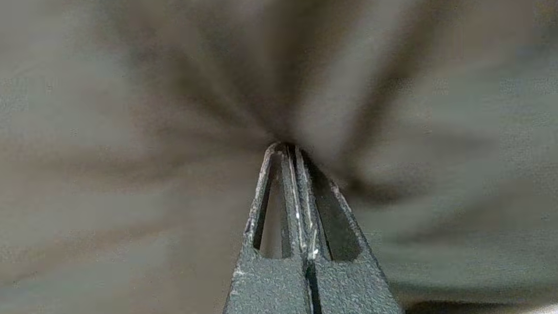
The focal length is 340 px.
Q: How far off is point (115, 262) from whoever took this picture? No need to be exact. Answer in a sentence.
A: The camera is 15 centimeters from point (115, 262).
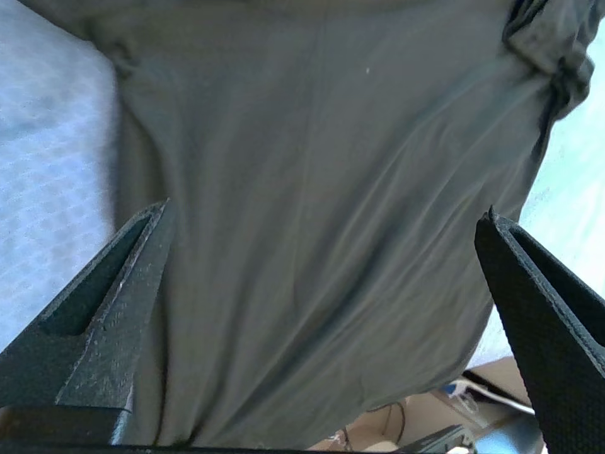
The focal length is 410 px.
Q: How far off is point (604, 324) from whoever took this picture? No need to be exact. Answer in a sentence.
A: The camera is 8 centimeters from point (604, 324).
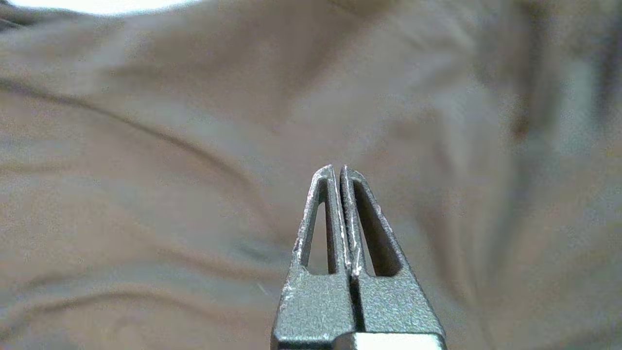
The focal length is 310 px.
Q: How far off is point (518, 182) from whoever took this picture? No need to be exact. Answer in a sentence.
A: The camera is 15 centimeters from point (518, 182).
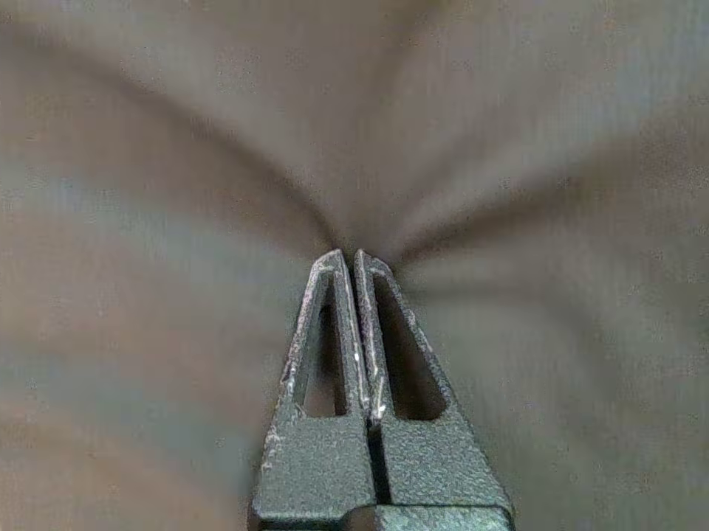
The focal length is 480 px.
Q: How far off is point (205, 170) from whoever took this picture? No need to be exact. Answer in a sentence.
A: The camera is 13 centimeters from point (205, 170).
